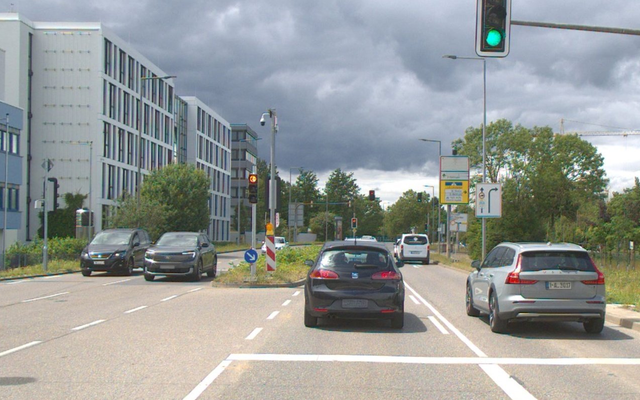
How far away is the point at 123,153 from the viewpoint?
78.9 metres

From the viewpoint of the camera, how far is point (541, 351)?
36.9 ft

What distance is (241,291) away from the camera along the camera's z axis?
22.0m

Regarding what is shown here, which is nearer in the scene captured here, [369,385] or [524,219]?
[369,385]

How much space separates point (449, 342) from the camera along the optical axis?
1215cm

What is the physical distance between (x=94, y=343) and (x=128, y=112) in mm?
71052

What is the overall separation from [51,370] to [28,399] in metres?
1.59

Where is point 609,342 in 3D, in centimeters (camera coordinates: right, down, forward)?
(439, 206, 1199)

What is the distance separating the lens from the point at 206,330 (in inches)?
522

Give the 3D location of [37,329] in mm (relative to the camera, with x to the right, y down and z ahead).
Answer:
(-4689, 2051, 13706)

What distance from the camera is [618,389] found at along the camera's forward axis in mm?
8339

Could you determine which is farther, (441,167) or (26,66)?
(26,66)

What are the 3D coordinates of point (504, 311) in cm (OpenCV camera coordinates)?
(299, 172, 1290)

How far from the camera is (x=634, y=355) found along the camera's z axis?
10648 millimetres

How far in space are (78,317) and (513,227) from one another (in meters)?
66.1

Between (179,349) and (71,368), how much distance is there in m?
2.01

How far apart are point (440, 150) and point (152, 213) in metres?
29.3

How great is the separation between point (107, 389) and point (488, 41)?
9.71 meters

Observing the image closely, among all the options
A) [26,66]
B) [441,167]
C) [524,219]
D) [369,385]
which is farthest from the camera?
[524,219]

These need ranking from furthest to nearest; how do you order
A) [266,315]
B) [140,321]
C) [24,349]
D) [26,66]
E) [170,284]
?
[26,66] > [170,284] > [266,315] > [140,321] > [24,349]

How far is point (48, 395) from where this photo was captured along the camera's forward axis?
8.02 m

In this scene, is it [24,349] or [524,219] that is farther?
[524,219]

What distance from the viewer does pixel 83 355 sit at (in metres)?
10.5
